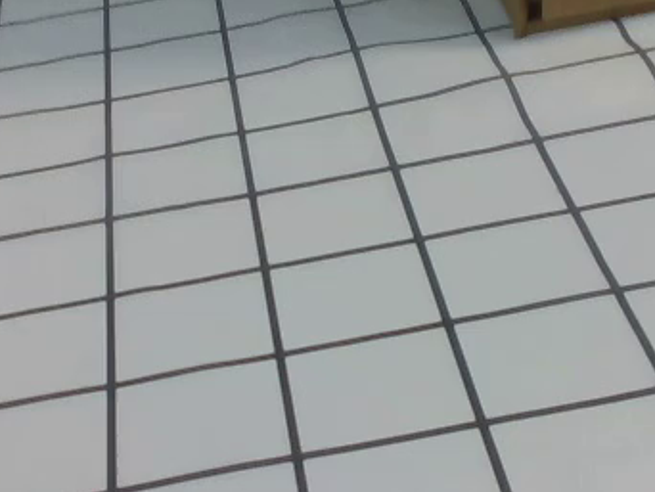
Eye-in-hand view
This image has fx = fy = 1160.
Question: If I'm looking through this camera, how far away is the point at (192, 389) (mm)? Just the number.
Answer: 310

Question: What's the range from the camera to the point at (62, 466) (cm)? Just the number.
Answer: 29.3

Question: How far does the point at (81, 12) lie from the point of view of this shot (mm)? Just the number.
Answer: 489

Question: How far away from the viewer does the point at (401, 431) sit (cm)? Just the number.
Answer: 29.0

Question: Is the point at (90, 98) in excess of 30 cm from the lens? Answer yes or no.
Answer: yes

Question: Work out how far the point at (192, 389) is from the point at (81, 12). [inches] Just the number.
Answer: 9.2

